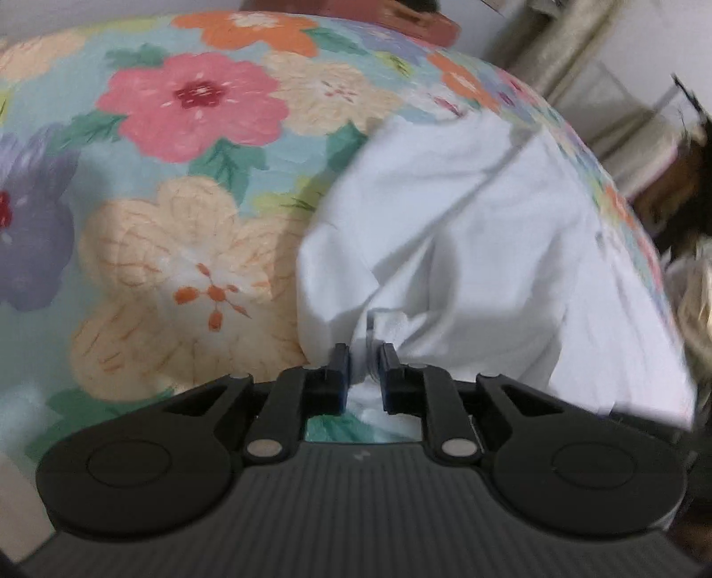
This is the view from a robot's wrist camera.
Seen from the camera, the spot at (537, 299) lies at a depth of 9.8 inches.
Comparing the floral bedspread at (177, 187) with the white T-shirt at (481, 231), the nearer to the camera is the floral bedspread.
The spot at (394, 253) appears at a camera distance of 8.3 inches.
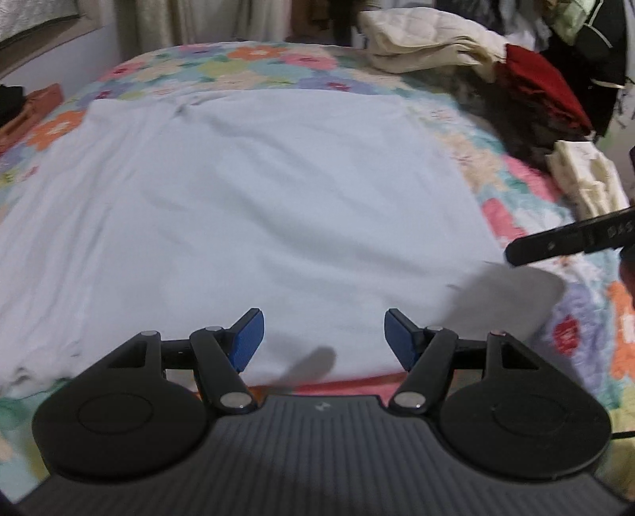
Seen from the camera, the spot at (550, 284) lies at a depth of 10.4 inches.
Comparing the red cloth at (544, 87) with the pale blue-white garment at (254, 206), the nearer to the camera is the pale blue-white garment.
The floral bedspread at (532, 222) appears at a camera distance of 13.7 inches.
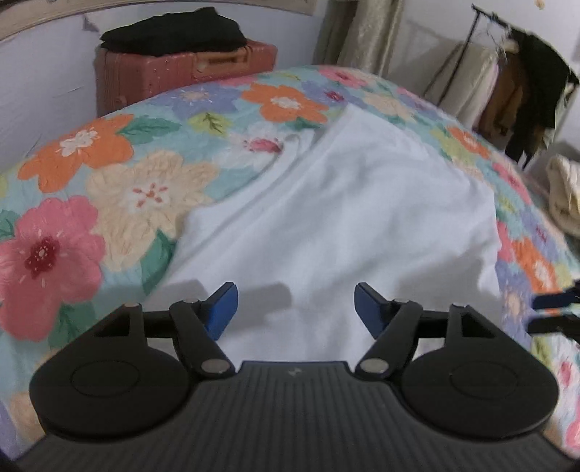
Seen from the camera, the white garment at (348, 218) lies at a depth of 10.8 inches.
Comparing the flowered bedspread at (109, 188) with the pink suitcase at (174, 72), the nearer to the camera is the flowered bedspread.
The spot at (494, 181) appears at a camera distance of 20.3 inches.
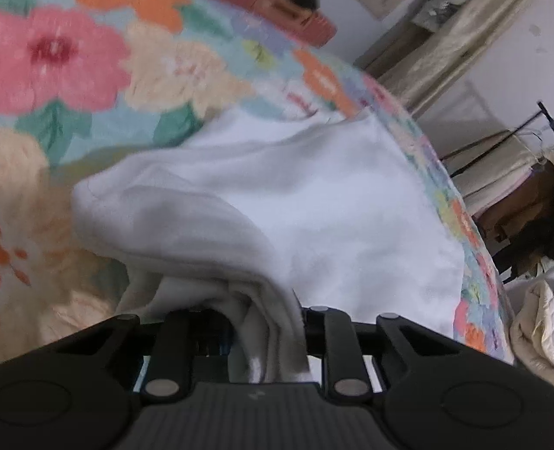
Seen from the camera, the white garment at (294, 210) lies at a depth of 9.5 inches.
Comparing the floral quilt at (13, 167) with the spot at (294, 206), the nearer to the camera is the floral quilt at (13, 167).
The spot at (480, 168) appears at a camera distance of 45.2 inches.
